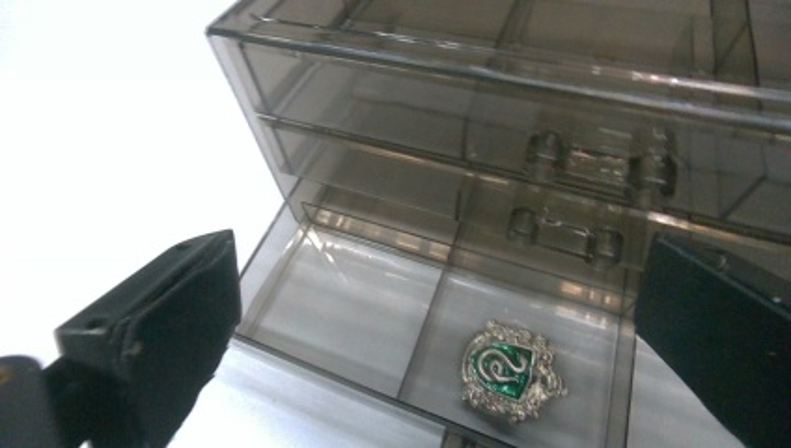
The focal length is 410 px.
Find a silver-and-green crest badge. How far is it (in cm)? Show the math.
Position in the image: (512, 379)
Edge pixels: (463, 358), (566, 392)
Apparent size = sqrt((566 - 463)^2 + (392 - 358)^2) = 108 px
Actual size ≈ 4.0 cm
Distance from the camera = focal length * actual size / apparent size = 410 * 4.0 / 108 = 15.2 cm
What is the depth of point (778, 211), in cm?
10.1
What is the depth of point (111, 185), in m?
0.235
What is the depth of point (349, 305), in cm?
18.2
